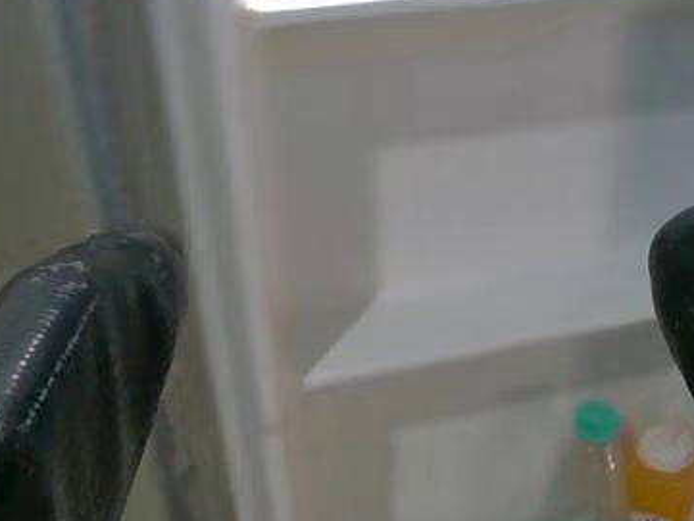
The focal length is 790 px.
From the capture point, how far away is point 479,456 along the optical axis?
57.6 centimetres

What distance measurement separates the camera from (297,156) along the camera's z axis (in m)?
0.420

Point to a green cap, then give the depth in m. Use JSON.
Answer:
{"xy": [598, 421], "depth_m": 0.549}

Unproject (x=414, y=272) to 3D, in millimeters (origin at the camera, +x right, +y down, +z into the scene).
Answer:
(41, 7, 479)

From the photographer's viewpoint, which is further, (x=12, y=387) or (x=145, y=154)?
(x=145, y=154)

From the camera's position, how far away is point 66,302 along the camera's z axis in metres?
0.073

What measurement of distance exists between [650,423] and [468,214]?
23.2 cm

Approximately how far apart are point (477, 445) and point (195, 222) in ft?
0.919

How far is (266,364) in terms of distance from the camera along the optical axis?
0.421 m

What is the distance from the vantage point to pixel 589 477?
0.583m

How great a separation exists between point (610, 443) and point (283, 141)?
330 mm

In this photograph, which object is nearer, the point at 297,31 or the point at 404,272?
the point at 297,31

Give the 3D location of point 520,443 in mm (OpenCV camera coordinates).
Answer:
(127, 134, 573)

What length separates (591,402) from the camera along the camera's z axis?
0.553 metres

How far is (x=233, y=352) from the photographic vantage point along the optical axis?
444 mm

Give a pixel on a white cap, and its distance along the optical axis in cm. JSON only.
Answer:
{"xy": [666, 448], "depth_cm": 56.6}

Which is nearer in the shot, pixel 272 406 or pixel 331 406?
pixel 272 406

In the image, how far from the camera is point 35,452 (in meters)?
0.063

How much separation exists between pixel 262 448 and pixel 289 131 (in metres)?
0.187
